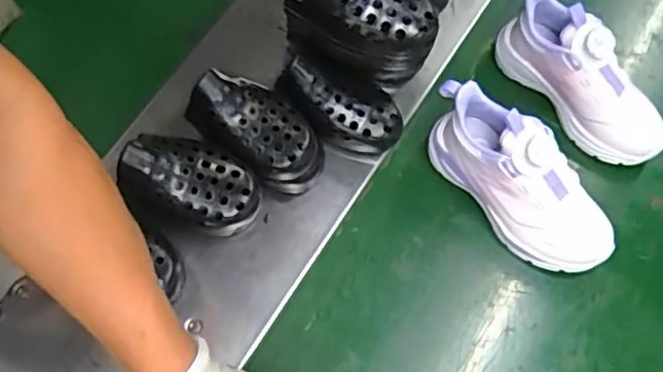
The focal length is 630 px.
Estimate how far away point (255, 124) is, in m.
0.555
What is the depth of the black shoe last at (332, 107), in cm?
62.4
